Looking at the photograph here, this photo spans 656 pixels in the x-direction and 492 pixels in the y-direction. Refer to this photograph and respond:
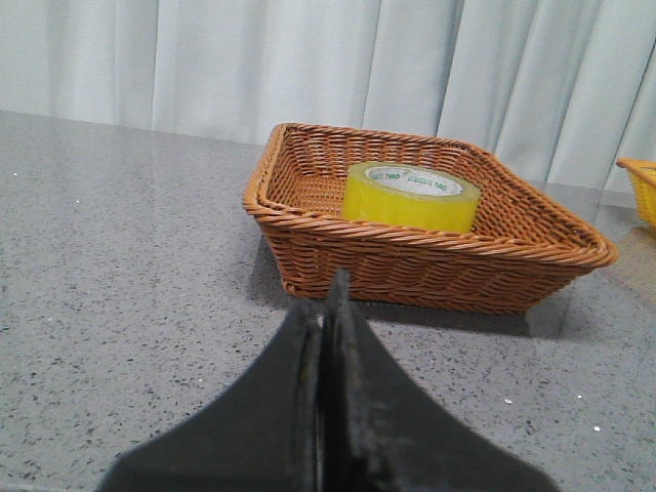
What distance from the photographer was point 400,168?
460 millimetres

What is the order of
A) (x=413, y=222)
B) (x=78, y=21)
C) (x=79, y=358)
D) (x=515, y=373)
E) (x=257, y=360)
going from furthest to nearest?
(x=78, y=21), (x=413, y=222), (x=515, y=373), (x=79, y=358), (x=257, y=360)

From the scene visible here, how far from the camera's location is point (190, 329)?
291 millimetres

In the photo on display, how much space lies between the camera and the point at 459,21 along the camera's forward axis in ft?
2.355

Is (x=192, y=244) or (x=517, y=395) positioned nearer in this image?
(x=517, y=395)

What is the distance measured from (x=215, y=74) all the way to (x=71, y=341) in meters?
0.555

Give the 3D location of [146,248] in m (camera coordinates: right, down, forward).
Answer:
(-0.139, 0.019, 0.384)

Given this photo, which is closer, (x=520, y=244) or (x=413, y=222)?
(x=520, y=244)

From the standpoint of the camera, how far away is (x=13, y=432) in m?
0.208

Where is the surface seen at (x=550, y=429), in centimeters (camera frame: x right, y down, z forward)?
(11.0, 10.2, 25.1)

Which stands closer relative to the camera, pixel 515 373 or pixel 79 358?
pixel 79 358

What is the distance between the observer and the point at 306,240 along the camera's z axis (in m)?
0.301

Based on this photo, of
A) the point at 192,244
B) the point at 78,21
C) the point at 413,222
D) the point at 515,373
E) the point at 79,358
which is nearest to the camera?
the point at 79,358

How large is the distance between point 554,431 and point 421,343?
0.084 m

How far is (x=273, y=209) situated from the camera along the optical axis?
299mm

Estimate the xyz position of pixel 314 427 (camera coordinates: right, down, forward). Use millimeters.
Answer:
(-2, 32, 78)

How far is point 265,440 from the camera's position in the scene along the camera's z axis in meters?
0.063

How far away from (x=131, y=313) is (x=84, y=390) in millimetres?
69

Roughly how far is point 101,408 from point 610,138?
0.799m

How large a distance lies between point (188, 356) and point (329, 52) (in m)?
0.568

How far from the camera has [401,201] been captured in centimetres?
37.4

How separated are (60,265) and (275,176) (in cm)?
16.9

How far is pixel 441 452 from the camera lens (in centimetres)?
6.2
